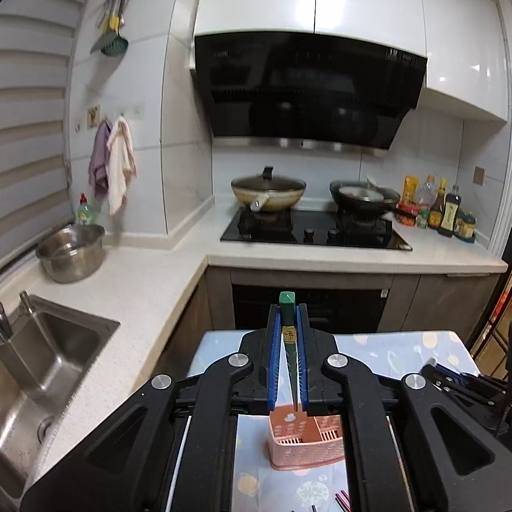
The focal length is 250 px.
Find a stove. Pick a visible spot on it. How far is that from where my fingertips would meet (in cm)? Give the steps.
Where the fingertips would meet: pixel (287, 311), depth ~ 13.1 cm
Stove: pixel (290, 226), depth ~ 105.5 cm
Ahead = object depth - fingertip depth = 105.5 - 13.1 = 92.4 cm
Right of the fingertips ~ 1.2 cm
Down from the fingertips ~ -11.4 cm
Straight-line distance = sqrt(ahead**2 + right**2 + down**2) = sqrt(92.4**2 + 1.2**2 + (-11.4)**2) = 93.1 cm
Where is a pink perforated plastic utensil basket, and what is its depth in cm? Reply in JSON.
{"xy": [308, 448], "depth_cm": 23.3}
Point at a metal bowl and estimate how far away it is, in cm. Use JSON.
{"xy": [72, 254], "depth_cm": 53.0}
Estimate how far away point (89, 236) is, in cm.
67.3
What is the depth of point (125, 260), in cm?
72.7
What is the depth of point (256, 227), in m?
1.020
